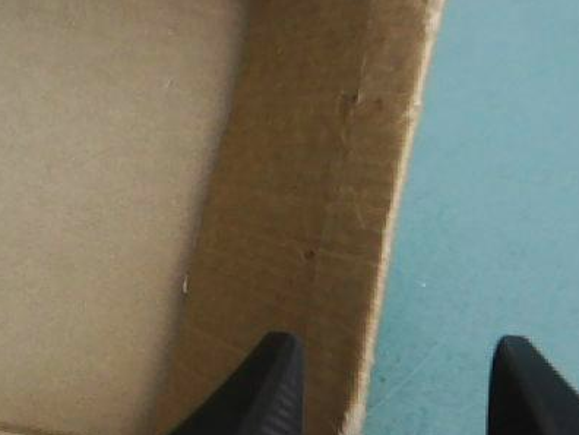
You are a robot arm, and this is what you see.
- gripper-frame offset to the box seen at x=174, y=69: left by 83 millimetres; up by 21 millimetres; forward by 172 millimetres
